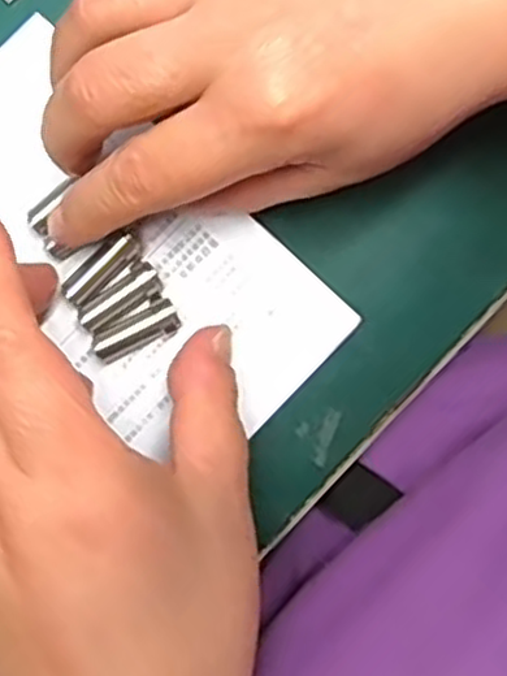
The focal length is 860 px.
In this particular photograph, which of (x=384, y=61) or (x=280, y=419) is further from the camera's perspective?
(x=280, y=419)

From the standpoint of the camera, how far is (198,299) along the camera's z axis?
26.5 centimetres

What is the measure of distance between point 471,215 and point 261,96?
0.11 metres

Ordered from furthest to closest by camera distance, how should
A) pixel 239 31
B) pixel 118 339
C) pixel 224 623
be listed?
pixel 118 339 → pixel 224 623 → pixel 239 31

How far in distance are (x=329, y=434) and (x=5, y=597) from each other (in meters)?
0.11

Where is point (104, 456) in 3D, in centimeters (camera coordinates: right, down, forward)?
(-3.5, 2.7, 20.0)

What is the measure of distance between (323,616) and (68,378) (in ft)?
0.34

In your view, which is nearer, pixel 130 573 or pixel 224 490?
pixel 130 573

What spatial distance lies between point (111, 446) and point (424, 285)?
0.392 ft

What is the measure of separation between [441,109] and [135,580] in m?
0.13

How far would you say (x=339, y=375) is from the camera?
27.1 cm

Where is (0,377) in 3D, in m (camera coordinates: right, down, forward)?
(-0.058, 0.009, 0.196)

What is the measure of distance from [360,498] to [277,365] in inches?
4.35

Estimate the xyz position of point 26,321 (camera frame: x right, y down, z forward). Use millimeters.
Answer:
(-54, -4, 200)

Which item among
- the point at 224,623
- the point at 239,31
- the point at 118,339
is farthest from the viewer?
the point at 118,339

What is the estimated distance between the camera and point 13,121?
0.26 m

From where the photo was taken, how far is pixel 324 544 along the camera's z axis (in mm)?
354

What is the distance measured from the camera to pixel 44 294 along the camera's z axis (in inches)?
9.83

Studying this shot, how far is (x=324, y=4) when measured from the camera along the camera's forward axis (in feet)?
0.65

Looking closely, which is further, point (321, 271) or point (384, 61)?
point (321, 271)

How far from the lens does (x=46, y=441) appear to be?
0.20 m

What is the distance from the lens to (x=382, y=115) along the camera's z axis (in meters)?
0.21

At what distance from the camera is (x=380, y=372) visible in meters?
0.27
